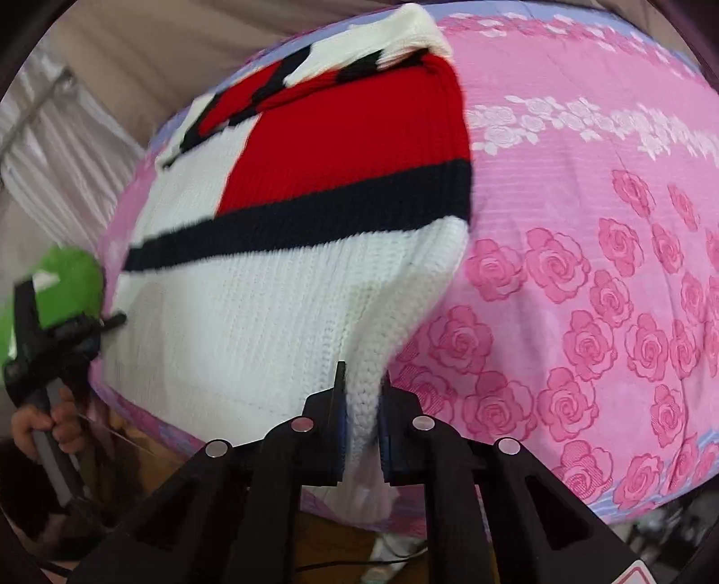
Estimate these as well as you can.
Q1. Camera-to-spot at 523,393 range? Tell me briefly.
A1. Roughly 0.111 m.

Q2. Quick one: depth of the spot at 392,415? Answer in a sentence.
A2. Its depth is about 0.086 m.

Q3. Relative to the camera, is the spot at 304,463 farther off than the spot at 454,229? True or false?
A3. false

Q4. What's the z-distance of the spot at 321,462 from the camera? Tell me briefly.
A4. 0.067 m.

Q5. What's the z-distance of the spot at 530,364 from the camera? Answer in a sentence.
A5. I'd estimate 0.114 m.

